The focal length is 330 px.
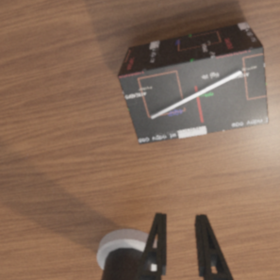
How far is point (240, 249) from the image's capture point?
18.09 inches

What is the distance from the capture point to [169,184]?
40.5cm

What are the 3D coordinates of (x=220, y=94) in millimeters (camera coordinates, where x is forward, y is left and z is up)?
(256, -64, 36)

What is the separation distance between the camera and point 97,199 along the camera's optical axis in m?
0.43

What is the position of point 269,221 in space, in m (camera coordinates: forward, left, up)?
(0.425, -0.169, -0.107)

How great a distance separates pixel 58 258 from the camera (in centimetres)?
50.6

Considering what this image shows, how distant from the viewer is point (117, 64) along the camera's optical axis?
1.064 feet

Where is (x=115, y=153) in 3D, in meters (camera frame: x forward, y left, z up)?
(0.386, 0.028, -0.015)

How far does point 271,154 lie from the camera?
0.37 m

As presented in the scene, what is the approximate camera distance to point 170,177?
0.40 m

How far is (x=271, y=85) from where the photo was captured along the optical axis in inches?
12.60

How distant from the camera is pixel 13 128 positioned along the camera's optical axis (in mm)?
380
